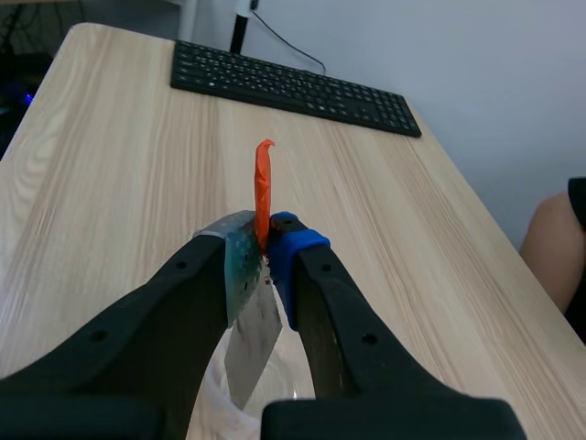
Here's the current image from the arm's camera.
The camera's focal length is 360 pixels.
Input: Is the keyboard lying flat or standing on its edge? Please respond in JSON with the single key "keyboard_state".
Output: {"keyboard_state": "lying flat"}
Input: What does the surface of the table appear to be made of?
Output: Light wood or wood-effect laminate
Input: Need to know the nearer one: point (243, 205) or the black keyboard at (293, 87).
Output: Point (243, 205).
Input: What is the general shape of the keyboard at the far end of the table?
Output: The keyboard is a long, thin rectangle.
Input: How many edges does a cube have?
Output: A cube has twelve edges.
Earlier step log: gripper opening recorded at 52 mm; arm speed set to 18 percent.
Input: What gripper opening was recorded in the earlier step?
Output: 52 mm
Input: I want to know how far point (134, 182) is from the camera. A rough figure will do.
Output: Roughly 35 centimetres.
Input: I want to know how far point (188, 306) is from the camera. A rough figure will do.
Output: Roughly 8 centimetres.
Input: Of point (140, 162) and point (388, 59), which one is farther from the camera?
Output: Point (388, 59).
